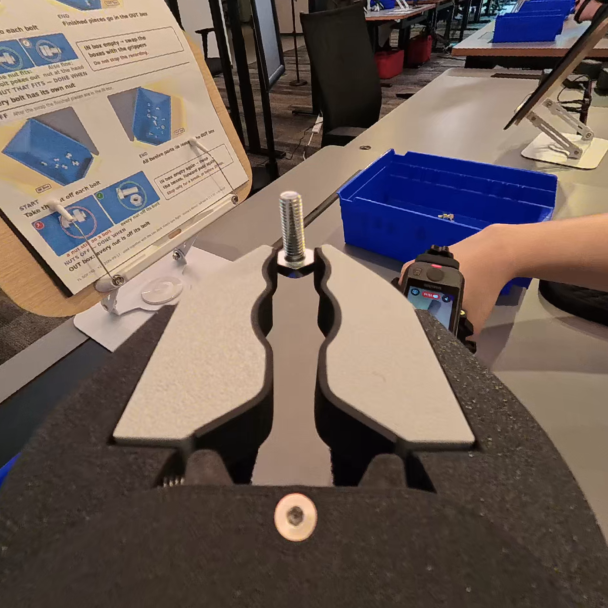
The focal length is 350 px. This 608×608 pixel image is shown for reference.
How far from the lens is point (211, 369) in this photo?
78mm

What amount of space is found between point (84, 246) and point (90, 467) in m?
0.351

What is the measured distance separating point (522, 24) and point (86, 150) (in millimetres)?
2061

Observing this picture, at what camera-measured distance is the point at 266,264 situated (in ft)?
0.371

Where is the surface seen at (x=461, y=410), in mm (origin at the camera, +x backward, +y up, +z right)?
(-72, -20, 31)

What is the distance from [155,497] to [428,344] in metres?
0.063

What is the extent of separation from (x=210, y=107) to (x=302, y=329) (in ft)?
1.068

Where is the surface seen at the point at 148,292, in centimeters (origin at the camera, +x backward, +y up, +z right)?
(-53.5, 2.0, -23.9)

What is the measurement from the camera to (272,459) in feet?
1.204

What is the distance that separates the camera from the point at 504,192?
592 millimetres

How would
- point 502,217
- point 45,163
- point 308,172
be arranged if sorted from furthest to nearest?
point 308,172 > point 502,217 > point 45,163

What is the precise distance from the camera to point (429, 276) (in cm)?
26.7

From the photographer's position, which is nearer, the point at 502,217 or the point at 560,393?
the point at 560,393

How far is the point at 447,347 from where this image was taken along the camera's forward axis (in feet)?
0.280

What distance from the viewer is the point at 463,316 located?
11.03 inches

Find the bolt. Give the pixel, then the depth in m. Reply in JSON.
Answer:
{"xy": [291, 226], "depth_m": 0.119}

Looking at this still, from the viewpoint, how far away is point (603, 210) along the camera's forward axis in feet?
2.122

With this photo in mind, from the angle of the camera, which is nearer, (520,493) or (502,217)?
(520,493)
